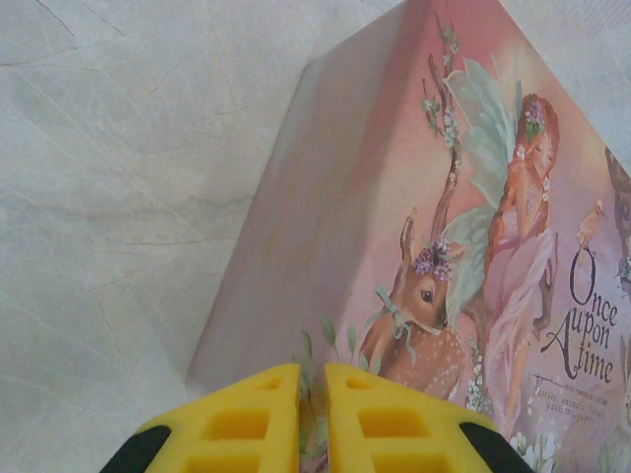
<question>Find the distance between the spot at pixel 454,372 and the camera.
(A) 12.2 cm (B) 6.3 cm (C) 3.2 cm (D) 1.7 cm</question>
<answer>(A)</answer>
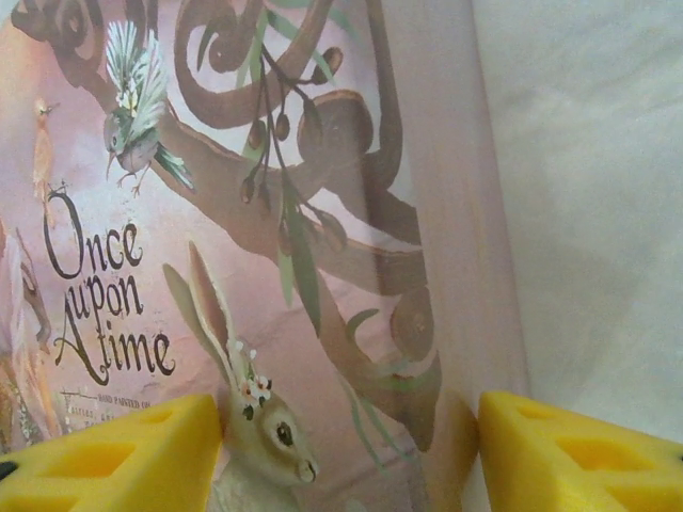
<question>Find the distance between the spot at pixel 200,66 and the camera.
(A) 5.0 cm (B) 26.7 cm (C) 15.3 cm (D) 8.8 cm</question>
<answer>(D)</answer>
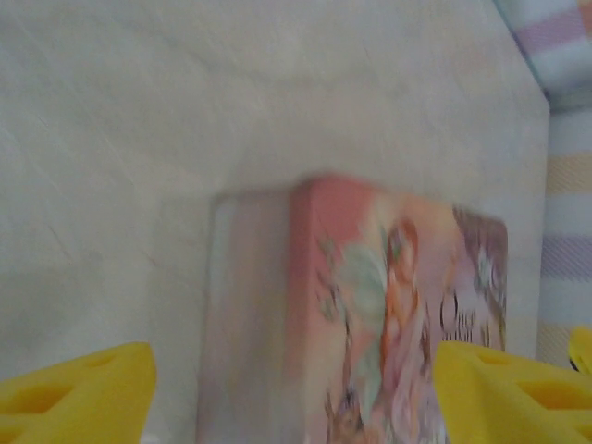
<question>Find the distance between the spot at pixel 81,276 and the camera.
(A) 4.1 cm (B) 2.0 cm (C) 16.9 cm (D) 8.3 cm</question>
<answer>(C)</answer>
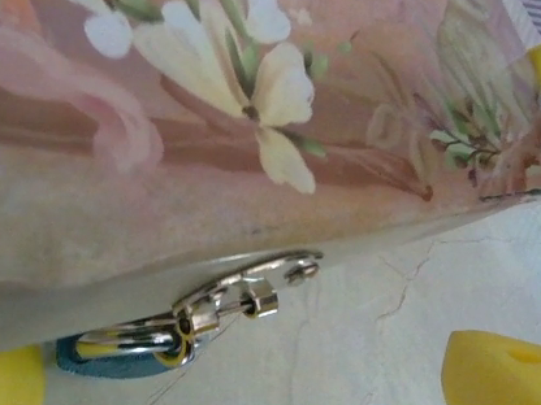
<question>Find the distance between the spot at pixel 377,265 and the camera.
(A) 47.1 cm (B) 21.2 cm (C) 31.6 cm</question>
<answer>(B)</answer>
